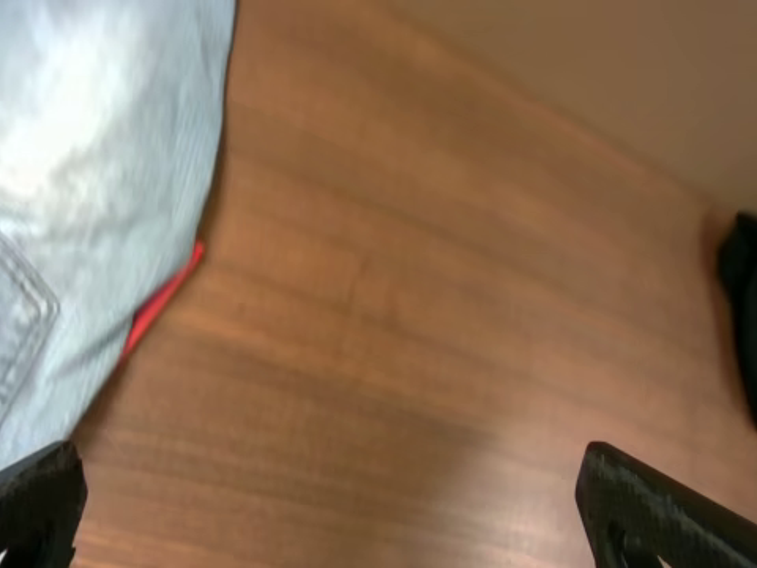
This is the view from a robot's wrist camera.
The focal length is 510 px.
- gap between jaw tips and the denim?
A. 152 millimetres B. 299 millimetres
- B.
